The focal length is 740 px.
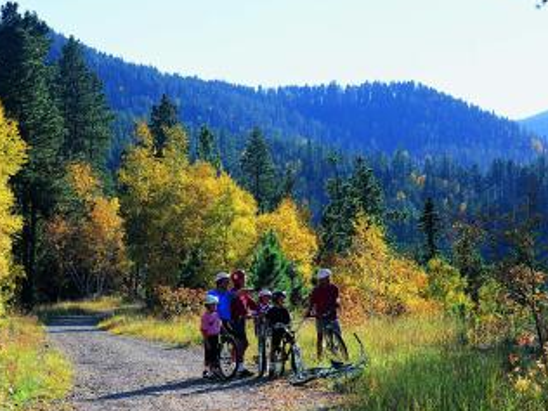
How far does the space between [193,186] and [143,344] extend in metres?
21.6

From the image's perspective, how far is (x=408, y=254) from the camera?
6686 centimetres

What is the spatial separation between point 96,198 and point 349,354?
51.2 m

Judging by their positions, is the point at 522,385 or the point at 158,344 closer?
the point at 522,385

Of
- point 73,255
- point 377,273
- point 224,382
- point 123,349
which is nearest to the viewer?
point 224,382

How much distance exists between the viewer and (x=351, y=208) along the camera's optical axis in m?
69.9

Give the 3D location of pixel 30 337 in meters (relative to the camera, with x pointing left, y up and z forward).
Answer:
(7.20, -3.91, 21.20)

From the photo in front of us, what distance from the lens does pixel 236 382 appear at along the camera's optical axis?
542 inches

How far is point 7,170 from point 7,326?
1415 cm

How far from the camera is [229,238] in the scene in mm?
43806

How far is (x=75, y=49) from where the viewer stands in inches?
2694

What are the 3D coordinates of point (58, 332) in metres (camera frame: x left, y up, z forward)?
(9.45, -5.57, 31.57)

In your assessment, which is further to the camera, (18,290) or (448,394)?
(18,290)

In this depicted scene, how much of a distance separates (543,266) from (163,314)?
86.8ft

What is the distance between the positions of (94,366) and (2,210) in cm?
1737

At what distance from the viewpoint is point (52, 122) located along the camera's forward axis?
49044mm

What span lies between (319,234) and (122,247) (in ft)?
79.3

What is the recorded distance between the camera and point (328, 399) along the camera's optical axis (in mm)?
11413

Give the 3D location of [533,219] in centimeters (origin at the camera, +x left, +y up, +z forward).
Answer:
(-325, -18, 993)

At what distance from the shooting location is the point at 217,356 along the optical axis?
566 inches

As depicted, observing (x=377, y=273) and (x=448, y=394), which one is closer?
(x=448, y=394)

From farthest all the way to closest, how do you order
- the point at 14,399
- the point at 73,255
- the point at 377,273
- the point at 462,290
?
the point at 73,255 > the point at 462,290 > the point at 377,273 > the point at 14,399

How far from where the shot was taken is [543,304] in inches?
367
